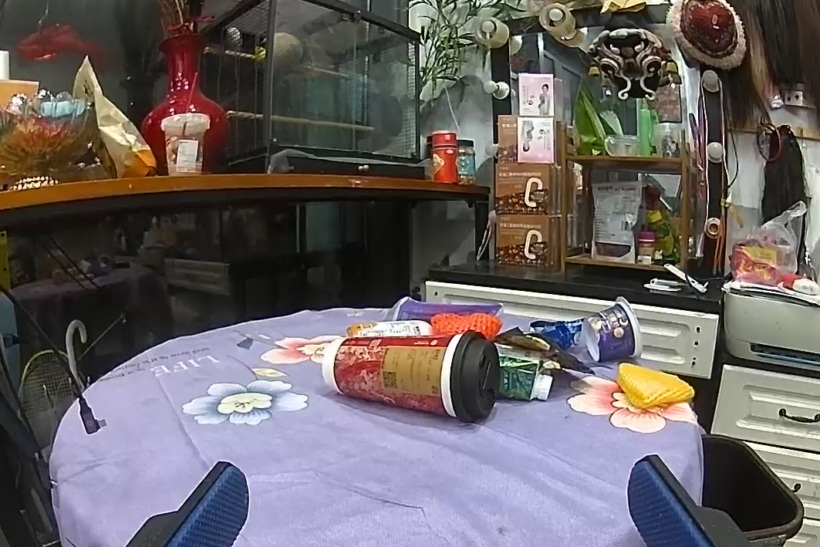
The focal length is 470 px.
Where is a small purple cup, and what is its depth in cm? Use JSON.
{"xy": [612, 334], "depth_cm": 60.9}
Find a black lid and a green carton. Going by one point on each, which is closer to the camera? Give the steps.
Black lid: pixel (478, 377), depth: about 42.9 cm
Green carton: pixel (522, 382), depth: about 49.6 cm
Comparison: 42.9 < 49.6
Answer: black lid
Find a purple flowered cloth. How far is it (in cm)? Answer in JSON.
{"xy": [360, 528], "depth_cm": 29.1}
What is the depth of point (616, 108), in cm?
122.4
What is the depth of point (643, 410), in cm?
47.5
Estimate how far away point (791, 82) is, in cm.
92.9
